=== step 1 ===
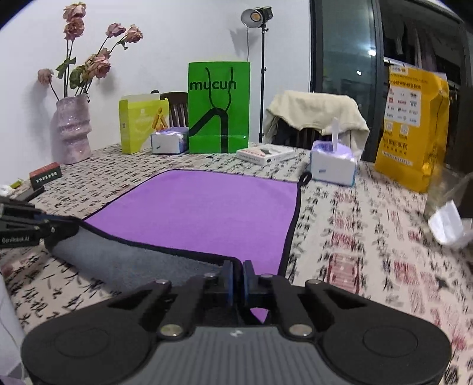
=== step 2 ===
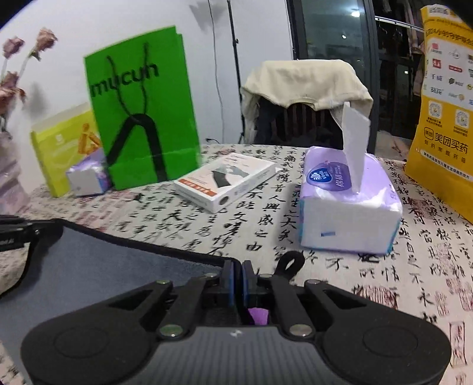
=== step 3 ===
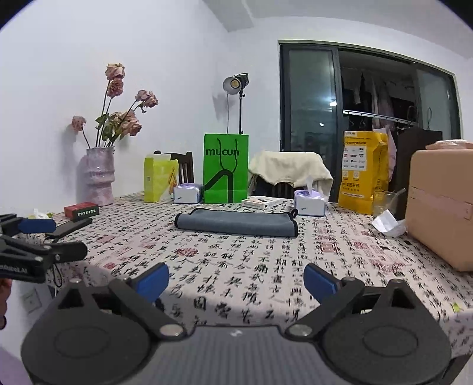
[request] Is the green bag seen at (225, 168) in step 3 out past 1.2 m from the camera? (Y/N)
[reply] N
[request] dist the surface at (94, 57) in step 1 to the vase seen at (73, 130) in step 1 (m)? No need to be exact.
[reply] 0.26
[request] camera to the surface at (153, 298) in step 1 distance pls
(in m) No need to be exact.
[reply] 0.07
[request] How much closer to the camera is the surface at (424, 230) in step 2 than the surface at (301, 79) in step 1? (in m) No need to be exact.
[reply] 1.39
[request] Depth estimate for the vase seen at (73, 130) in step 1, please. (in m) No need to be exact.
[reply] 0.54
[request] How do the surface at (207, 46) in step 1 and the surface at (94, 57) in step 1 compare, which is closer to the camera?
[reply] surface at (94, 57) in step 1
